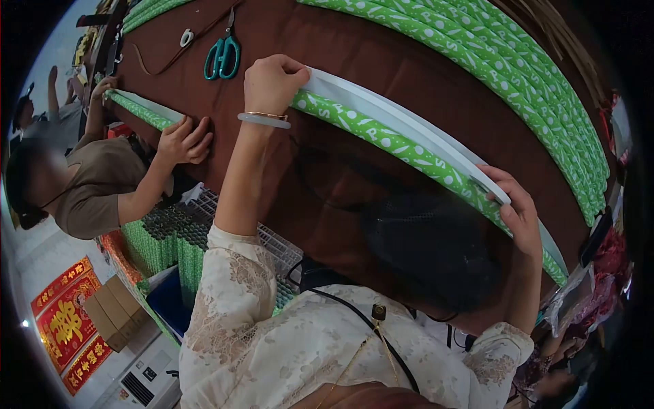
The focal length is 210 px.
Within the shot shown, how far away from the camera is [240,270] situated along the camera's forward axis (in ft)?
0.84

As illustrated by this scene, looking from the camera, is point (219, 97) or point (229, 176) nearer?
point (229, 176)

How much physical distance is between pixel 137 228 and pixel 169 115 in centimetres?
90.7

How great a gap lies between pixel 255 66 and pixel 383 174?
0.724ft

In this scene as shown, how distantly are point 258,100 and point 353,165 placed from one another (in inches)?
6.23

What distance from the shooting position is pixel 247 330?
0.19m

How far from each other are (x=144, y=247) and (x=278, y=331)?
121.5cm

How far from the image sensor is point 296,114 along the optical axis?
28.8 centimetres

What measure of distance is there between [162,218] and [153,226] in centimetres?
7.7

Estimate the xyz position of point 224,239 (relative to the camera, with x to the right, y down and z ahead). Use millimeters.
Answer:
(-135, 44, 270)

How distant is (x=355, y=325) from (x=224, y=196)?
240mm

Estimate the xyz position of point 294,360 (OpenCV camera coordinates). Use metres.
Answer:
(-0.026, 0.152, 0.167)

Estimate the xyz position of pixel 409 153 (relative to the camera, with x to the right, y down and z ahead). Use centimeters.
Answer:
(11.0, -6.9, 23.7)

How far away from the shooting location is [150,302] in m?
0.81

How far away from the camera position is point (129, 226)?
88.5 centimetres

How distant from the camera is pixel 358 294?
0.35 m

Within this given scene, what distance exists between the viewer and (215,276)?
9.05 inches

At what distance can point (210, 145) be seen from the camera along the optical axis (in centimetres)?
35.5

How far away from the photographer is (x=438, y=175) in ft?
0.77
